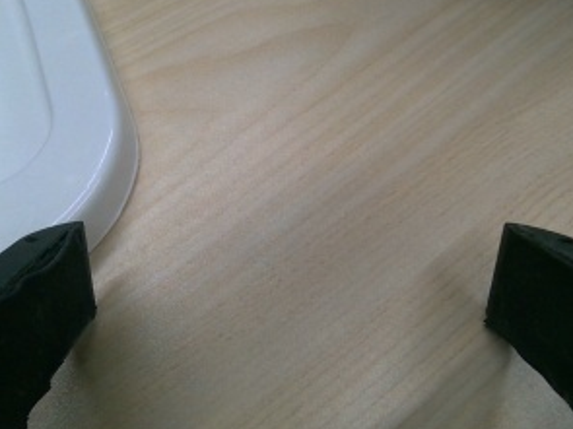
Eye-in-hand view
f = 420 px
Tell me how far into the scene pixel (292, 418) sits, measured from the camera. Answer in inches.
Roughly 3.5 in.

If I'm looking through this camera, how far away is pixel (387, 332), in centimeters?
I'd estimate 9.9 cm.

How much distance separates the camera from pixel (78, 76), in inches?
4.4 in.

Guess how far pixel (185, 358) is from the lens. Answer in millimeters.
Somewhere near 93 mm.

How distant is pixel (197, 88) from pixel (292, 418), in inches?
I'd say 3.7 in.

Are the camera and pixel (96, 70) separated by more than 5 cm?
Yep

